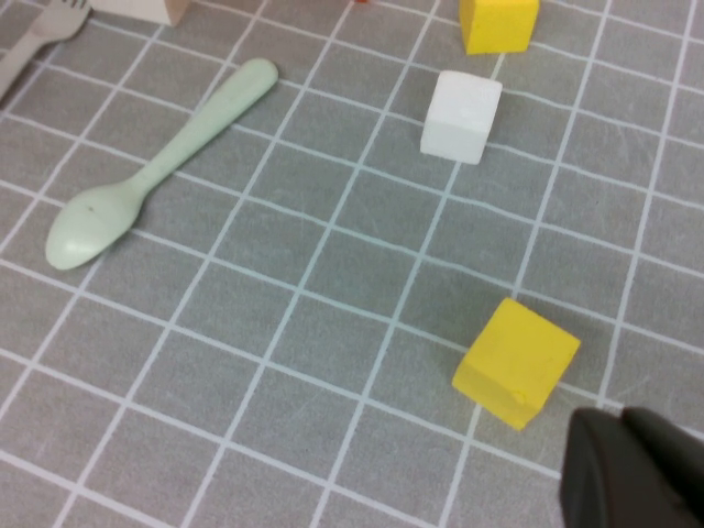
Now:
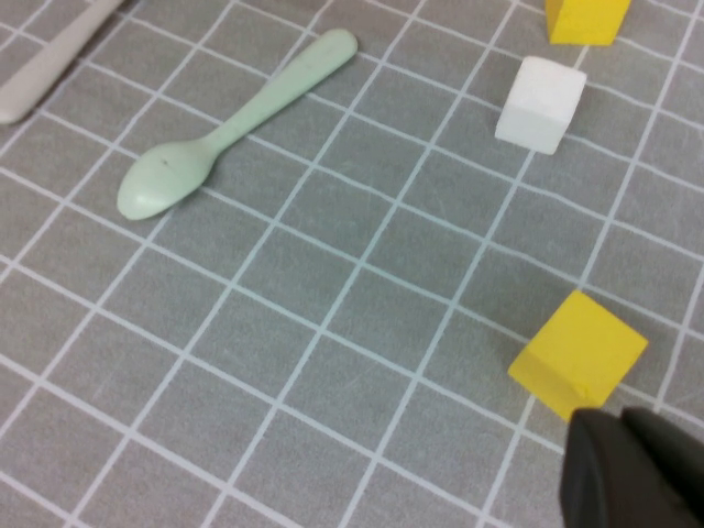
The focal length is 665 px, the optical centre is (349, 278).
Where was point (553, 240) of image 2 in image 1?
[486, 248]
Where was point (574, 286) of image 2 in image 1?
[509, 292]
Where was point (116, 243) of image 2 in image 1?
[47, 295]
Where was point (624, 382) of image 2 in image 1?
[565, 382]
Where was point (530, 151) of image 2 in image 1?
[456, 162]
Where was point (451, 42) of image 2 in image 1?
[371, 61]
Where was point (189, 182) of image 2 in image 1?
[117, 226]
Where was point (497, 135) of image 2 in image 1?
[423, 150]
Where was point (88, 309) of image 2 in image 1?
[24, 366]
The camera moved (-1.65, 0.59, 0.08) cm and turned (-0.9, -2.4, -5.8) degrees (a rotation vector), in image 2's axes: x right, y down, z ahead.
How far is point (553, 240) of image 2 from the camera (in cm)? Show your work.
Same point in image 1: (486, 248)
Lens distortion: small
Corrected for the turn = (486, 248) rotated by (0.9, 2.4, 5.8) degrees = (518, 253)
Parallax in x = 518 − 553 = -35 px
Pixels from centre = 518 − 349 = 169 px
Depth = (focal length × move right − pixels from centre × move ahead) / parallax = (665 × (-1.65) − 169 × 0.08) / (-35) = (-1097.25 − 13.52) / (-35) = -1110.77 / (-35) = 31.7 cm
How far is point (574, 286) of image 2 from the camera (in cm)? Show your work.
Same point in image 1: (509, 292)
Lens distortion: small
Corrected for the turn = (509, 292) rotated by (0.9, 2.4, 5.8) degrees = (537, 299)
Parallax in x = 537 − 574 = -37 px
Pixels from centre = 537 − 349 = 188 px
Depth = (focal length × move right − pixels from centre × move ahead) / parallax = (665 × (-1.65) − 188 × 0.08) / (-37) = (-1097.25 − 15.04) / (-37) = -1112.29 / (-37) = 30.1 cm
